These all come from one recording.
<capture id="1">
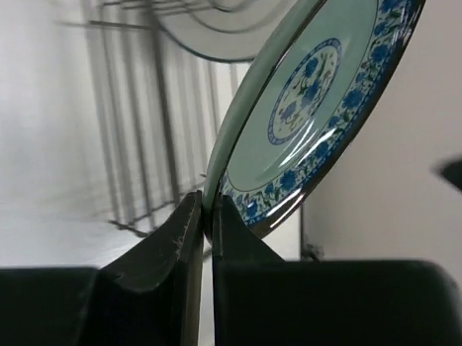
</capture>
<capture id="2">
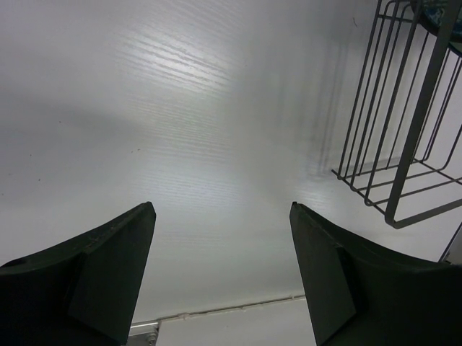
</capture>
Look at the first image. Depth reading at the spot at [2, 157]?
approximately 0.290 m
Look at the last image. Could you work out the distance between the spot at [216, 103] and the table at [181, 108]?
approximately 0.035 m
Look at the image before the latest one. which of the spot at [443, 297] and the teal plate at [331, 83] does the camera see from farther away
the teal plate at [331, 83]
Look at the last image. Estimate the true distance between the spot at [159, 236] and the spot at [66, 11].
approximately 0.213 m
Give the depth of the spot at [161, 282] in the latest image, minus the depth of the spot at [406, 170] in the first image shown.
-0.655 m
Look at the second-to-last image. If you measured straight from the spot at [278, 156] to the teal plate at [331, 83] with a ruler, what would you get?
approximately 0.046 m
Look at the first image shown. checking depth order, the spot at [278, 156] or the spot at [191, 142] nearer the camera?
the spot at [278, 156]
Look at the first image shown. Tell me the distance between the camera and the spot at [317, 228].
approximately 1.126 m
